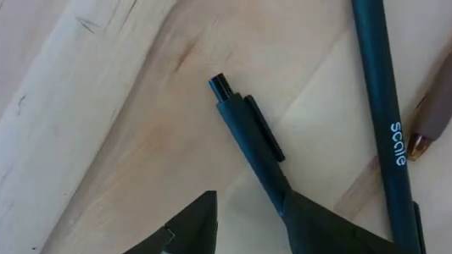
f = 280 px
lens-to-dark pen near (248,139) distance (cm): 11
